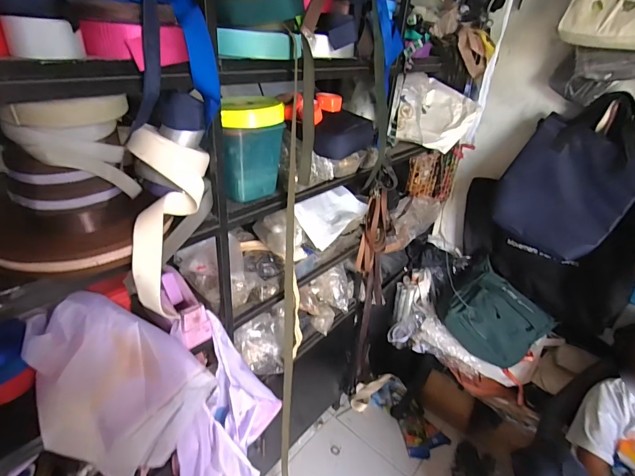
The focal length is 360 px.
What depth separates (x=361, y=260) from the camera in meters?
1.185

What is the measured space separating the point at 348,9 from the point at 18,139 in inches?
26.15

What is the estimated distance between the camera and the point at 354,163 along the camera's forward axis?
917mm

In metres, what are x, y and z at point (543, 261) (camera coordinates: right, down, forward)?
(0.827, 0.086, 1.318)

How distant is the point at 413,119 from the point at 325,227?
0.392 m

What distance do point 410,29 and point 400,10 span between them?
0.213 ft

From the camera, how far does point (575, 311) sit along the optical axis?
1293 millimetres

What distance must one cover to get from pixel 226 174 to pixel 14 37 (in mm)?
350

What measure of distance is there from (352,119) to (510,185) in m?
0.808

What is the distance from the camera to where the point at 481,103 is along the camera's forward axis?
1156 mm

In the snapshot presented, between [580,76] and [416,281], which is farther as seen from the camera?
[416,281]

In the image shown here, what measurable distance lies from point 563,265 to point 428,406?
32.34 inches

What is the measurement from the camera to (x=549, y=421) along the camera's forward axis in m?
1.179

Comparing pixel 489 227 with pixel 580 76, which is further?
pixel 489 227

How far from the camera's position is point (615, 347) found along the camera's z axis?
4.016 ft

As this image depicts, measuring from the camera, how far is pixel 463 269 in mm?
1529

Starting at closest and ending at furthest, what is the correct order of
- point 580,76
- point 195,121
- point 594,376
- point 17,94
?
point 17,94 < point 195,121 < point 580,76 < point 594,376

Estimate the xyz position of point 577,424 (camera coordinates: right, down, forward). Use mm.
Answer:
(821, 589, 1141)

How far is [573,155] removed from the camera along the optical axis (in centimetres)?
110.8

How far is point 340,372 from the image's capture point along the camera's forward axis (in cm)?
163.4

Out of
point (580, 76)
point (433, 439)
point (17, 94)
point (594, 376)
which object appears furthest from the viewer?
point (433, 439)

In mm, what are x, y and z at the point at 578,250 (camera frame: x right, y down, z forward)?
(826, 39, 1140)
